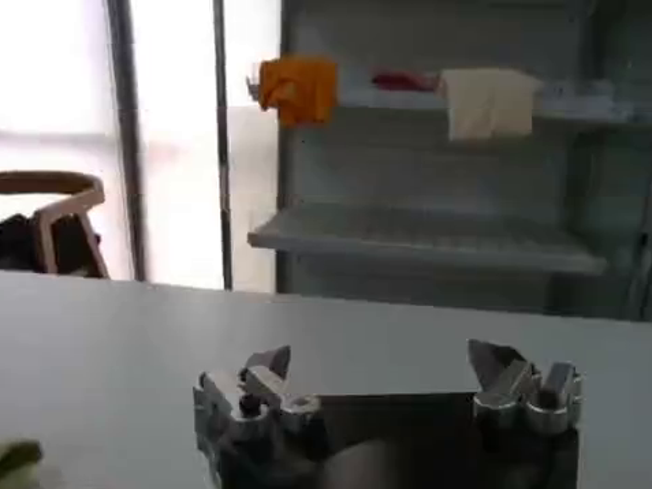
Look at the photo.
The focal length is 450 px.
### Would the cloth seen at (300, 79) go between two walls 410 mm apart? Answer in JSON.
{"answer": true}

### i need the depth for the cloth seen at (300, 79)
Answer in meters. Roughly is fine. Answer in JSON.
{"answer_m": 1.04}

